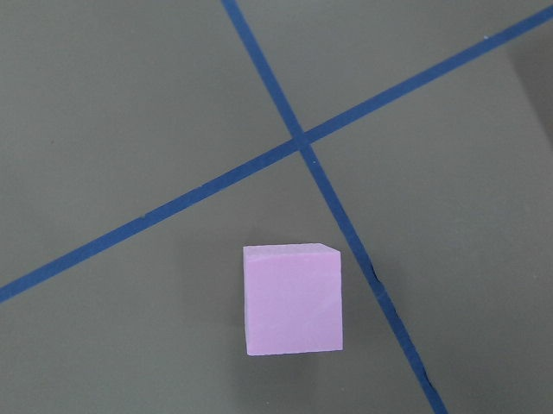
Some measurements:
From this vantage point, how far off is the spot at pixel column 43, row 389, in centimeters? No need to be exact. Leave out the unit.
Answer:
29
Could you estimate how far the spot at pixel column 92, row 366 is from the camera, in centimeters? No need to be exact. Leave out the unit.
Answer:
30
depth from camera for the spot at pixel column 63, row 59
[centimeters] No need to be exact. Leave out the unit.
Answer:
29
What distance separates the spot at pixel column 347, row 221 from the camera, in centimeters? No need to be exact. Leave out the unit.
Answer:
31
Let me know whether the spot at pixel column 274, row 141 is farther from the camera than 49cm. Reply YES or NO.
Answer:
NO
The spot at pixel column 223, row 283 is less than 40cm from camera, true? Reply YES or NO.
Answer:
YES
